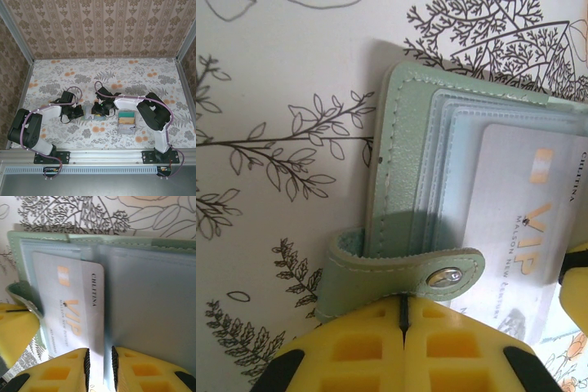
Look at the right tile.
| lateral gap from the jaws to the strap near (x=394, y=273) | left 0.2 cm |
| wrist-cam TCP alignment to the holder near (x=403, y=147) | left 0.0 cm / up 4.9 cm |
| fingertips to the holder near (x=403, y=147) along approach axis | 0.6 cm |
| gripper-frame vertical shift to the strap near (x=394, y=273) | up 2.1 cm |
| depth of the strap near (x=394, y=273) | 7.7 cm |
